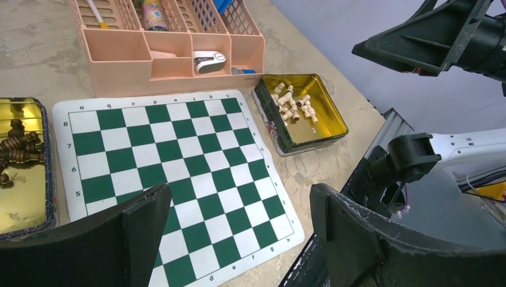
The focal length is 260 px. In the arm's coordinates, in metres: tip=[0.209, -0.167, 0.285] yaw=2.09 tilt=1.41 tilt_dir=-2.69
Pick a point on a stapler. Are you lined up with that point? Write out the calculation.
Stapler: at (209, 60)
Where the gripper would land if lowered vertically: (174, 259)
Gap right in the image ≈ -0.001 m
Gap up in the image ≈ 0.351 m
Image right, in the arm's axes = (cos(yaw), sin(yaw)) = (cos(2.09), sin(2.09)) = (-0.496, 0.868)
Image up, in the arm's axes = (-sin(yaw), cos(yaw)) = (-0.868, -0.496)
Move = gap right × image right + gap up × image up = -0.001 × (-0.496, 0.868) + 0.351 × (-0.868, -0.496) = (-0.304, -0.175) m
New position = tip + move = (0.209, -0.167) + (-0.304, -0.175) = (-0.095, -0.342) m
Distance to move = √((-0.304)² + (-0.175)²) = 0.351 m
Lined up (within 0.02 m)? 0.351 ≥ 0.02, so no
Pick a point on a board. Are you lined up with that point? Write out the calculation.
Board: at (178, 140)
Where the gripper would land if lowered vertically: (174, 259)
Gap right in the image ≈ -0.027 m
Gap up in the image ≈ 0.189 m
Image right, in the arm's axes = (cos(yaw), sin(yaw)) = (cos(2.09), sin(2.09)) = (-0.496, 0.868)
Image up, in the arm's axes = (-sin(yaw), cos(yaw)) = (-0.868, -0.496)
Move = gap right × image right + gap up × image up = -0.027 × (-0.496, 0.868) + 0.189 × (-0.868, -0.496) = (-0.151, -0.117) m
New position = tip + move = (0.209, -0.167) + (-0.151, -0.117) = (0.058, -0.284) m
Distance to move = √((-0.151)² + (-0.117)²) = 0.191 m
Lined up (within 0.02 m)? 0.191 ≥ 0.02, so no
